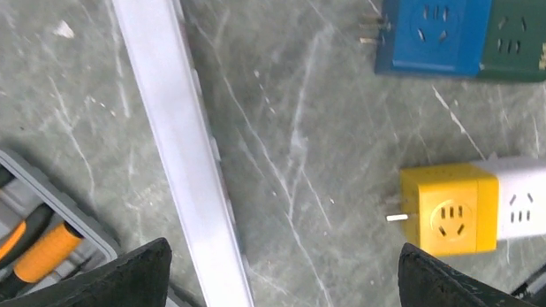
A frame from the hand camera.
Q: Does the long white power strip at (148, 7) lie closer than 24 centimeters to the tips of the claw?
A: Yes
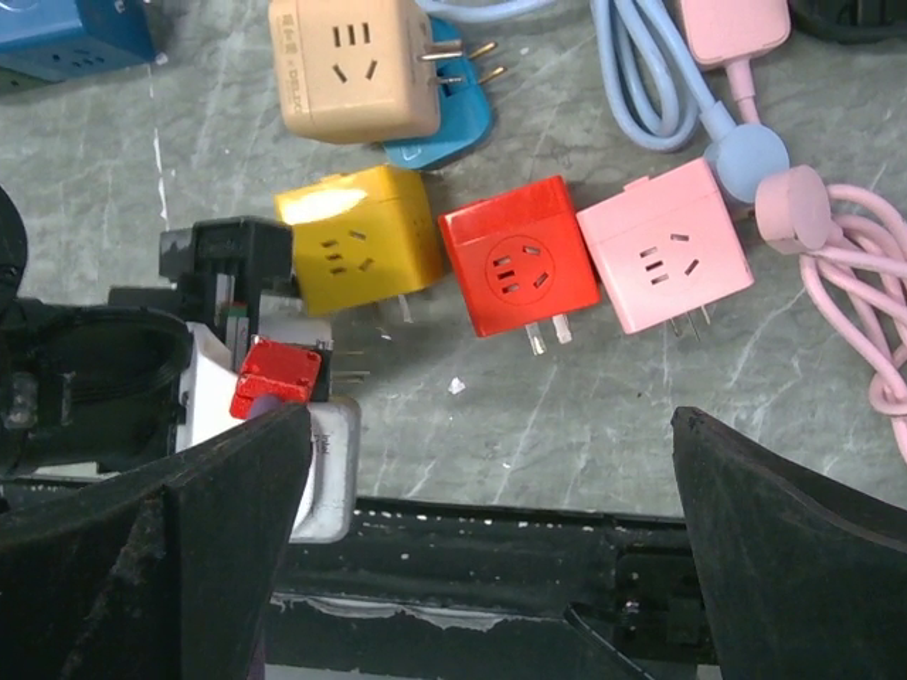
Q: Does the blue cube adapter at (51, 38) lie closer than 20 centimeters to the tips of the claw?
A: No
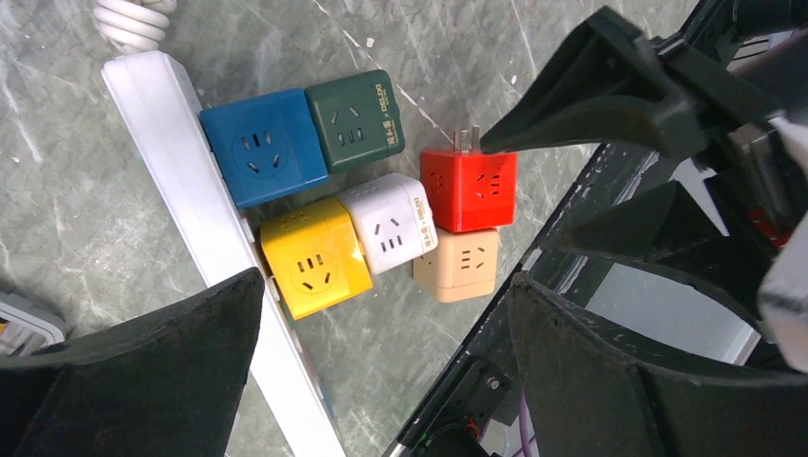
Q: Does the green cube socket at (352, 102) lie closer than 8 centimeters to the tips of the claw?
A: No
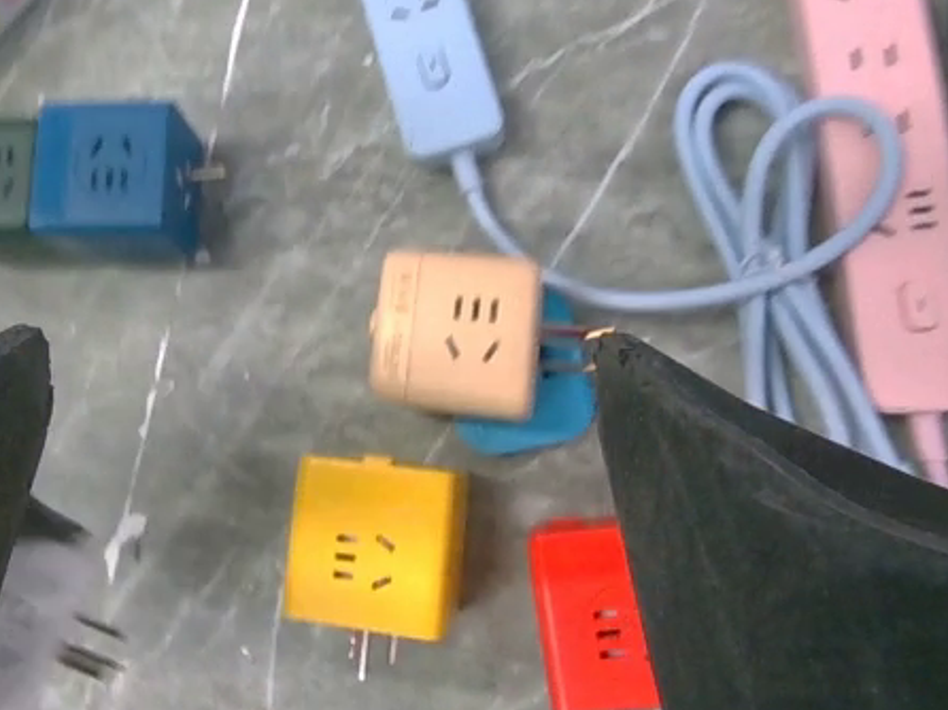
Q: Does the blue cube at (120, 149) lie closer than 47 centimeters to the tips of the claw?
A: Yes
